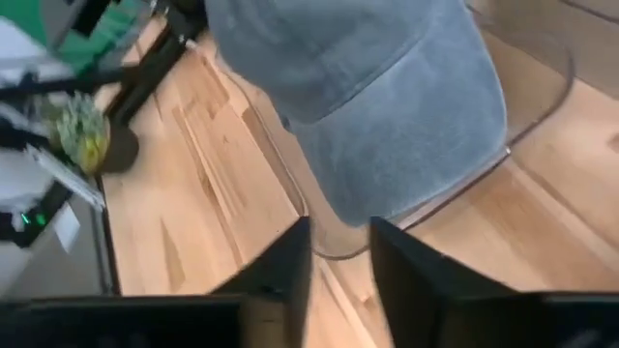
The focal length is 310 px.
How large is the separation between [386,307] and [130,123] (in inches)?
25.13

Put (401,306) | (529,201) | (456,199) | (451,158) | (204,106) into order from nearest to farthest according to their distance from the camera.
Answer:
(401,306)
(451,158)
(529,201)
(456,199)
(204,106)

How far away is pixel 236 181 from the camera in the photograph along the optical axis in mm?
393

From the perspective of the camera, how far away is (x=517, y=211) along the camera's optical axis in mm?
226

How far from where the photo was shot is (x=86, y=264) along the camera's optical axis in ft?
1.796

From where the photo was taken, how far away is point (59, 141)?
486 millimetres

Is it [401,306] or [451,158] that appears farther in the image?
[451,158]

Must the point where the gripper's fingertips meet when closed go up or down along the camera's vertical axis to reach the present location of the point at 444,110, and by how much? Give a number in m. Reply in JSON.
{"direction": "up", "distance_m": 0.056}

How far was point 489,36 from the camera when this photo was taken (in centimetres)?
26.9

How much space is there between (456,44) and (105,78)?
1.807 ft

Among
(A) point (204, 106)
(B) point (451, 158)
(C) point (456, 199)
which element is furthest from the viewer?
(A) point (204, 106)

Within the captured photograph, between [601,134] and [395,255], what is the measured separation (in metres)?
0.224

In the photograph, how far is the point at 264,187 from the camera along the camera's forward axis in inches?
14.40

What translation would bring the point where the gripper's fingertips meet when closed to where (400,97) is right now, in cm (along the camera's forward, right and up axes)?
(8.0, 4.3, 6.5)

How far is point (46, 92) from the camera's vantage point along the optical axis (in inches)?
19.01

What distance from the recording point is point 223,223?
0.386 metres

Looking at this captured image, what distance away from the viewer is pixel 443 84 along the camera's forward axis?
0.596 feet

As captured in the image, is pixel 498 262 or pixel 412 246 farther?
pixel 498 262

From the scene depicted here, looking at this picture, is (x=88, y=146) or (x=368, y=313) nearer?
(x=368, y=313)

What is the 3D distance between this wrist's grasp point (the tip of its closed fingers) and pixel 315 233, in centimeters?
20.8

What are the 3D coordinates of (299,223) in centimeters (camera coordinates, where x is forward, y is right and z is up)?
(9.7, -0.4, -1.5)

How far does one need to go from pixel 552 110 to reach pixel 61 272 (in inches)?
31.08

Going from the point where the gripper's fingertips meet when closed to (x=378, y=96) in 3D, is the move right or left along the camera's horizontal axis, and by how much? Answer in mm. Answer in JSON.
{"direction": "right", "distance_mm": 30}

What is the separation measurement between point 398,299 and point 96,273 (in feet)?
1.976

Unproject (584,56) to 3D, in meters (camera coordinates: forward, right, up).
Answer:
(0.228, 0.200, 0.087)

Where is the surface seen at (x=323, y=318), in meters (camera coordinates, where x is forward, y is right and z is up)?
(0.285, 0.010, -0.132)

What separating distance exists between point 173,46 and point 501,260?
0.564m
